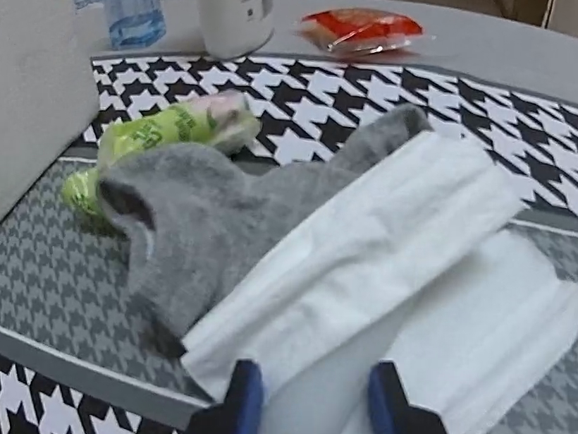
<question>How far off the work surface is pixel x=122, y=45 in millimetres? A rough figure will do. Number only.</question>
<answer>0</answer>
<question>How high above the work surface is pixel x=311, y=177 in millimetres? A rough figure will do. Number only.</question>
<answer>24</answer>
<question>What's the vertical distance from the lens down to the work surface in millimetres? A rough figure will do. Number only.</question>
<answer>126</answer>
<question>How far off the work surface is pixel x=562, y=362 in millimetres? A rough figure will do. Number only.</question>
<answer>0</answer>
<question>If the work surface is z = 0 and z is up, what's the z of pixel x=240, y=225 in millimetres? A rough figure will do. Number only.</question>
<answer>20</answer>
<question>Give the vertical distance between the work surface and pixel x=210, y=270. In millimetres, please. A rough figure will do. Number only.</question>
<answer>21</answer>
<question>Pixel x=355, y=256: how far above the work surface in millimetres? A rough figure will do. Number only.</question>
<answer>29</answer>
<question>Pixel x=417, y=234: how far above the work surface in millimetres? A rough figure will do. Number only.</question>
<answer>31</answer>
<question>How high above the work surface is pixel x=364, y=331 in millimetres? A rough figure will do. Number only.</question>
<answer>16</answer>
